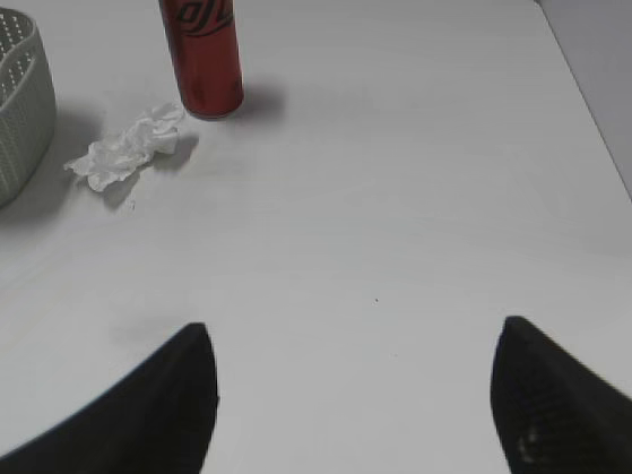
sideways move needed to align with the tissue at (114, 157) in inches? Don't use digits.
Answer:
Left seven inches
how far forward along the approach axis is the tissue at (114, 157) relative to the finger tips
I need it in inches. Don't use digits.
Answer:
Thirteen inches
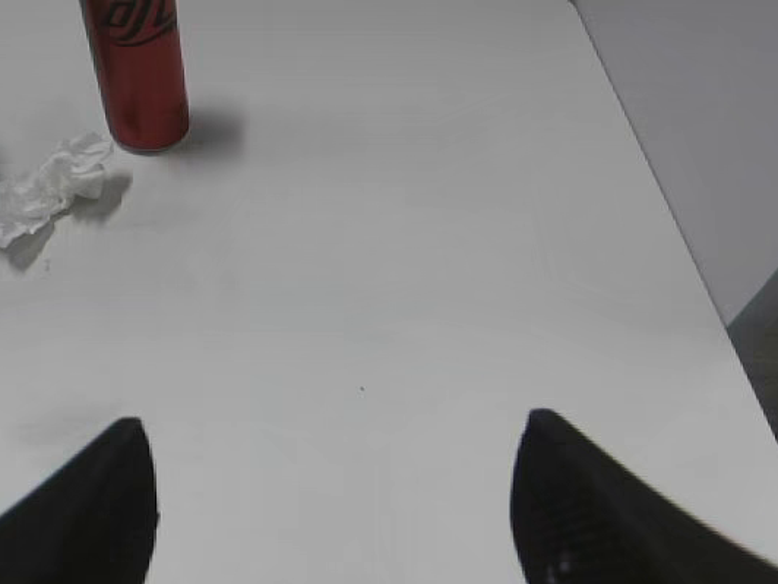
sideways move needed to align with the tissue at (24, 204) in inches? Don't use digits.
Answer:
Left seven inches
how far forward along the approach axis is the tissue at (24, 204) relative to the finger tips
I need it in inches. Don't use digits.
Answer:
Thirteen inches
